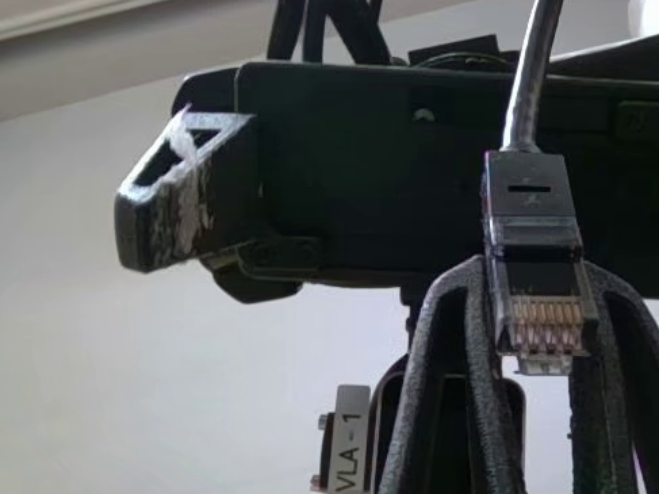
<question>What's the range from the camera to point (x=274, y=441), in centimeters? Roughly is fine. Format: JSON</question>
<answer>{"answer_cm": 173}</answer>
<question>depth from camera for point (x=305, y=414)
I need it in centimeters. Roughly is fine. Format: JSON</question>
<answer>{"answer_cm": 174}</answer>
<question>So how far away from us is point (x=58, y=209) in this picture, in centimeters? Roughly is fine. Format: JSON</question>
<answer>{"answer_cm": 240}</answer>
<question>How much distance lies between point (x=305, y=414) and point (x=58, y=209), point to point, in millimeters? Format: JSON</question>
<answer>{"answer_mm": 1016}</answer>
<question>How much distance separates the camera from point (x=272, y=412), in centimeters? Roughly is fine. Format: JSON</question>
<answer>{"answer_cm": 178}</answer>
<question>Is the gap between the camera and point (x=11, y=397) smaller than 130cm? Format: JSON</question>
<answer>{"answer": false}</answer>
